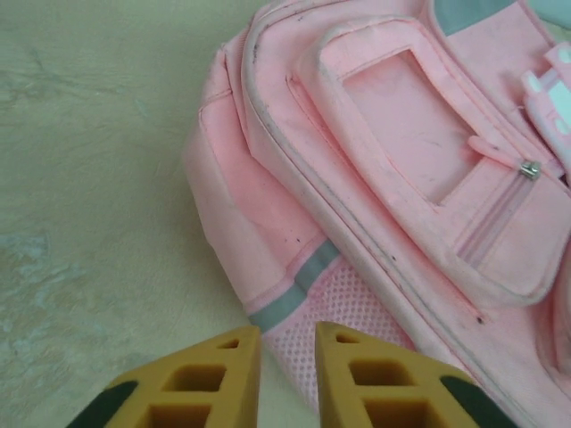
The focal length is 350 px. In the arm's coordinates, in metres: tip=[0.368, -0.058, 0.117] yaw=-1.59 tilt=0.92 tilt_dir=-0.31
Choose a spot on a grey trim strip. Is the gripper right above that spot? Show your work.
Grey trim strip: at (270, 316)
Spot straight below the gripper: (218, 354)
Offset right in the image ≈ 0.008 m
Offset up in the image ≈ 0.012 m
Image right, in the arm's axes = (cos(yaw), sin(yaw)) = (cos(-1.59), sin(-1.59)) = (-0.019, -1.000)
Image up, in the arm's axes = (-sin(yaw), cos(yaw)) = (1.000, -0.019)
Move = offset right × image right + offset up × image up = 0.008 × (-0.019, -1.000) + 0.012 × (1.000, -0.019) = (0.012, -0.008) m
Target = tip + move = (0.368, -0.058) + (0.012, -0.008) = (0.380, -0.066) m
Distance to move = √(0.012² + (-0.008)²) = 0.014 m
Lined up (within 0.02 m)? 0.014 < 0.02, so yes
